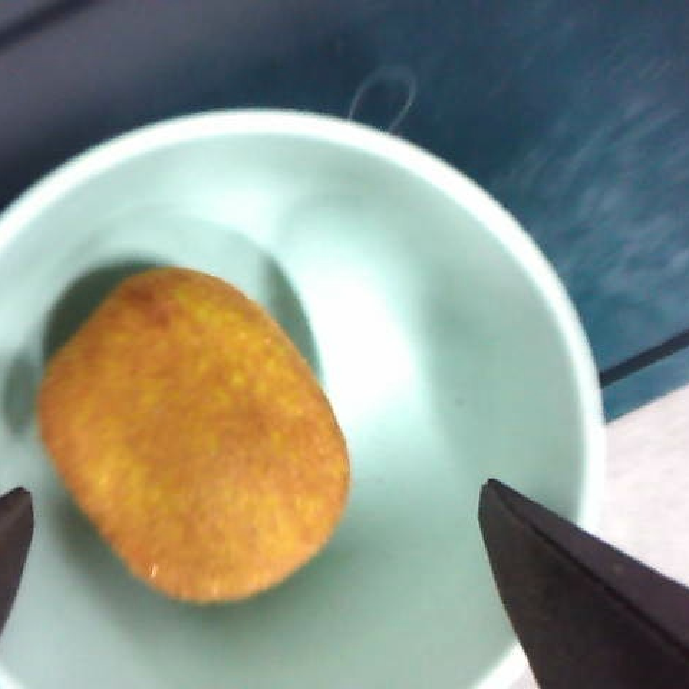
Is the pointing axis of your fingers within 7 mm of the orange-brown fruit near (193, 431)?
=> nope
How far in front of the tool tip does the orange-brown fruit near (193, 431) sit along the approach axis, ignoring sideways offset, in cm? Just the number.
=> 0.7
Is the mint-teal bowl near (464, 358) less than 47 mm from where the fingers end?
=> nope
